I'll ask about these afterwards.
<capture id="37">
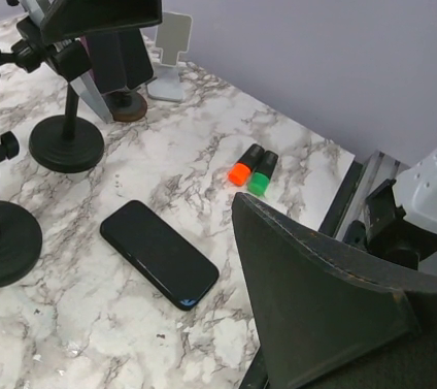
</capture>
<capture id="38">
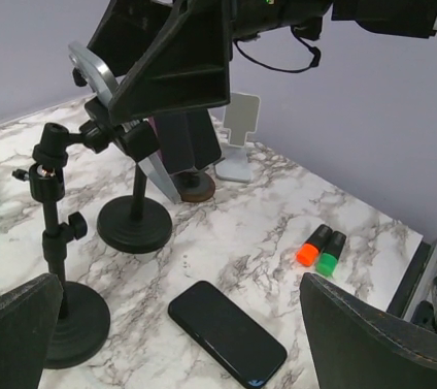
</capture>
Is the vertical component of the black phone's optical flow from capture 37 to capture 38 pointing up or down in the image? Down
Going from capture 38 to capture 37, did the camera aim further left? No
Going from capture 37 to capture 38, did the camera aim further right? No
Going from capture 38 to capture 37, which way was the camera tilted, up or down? Down
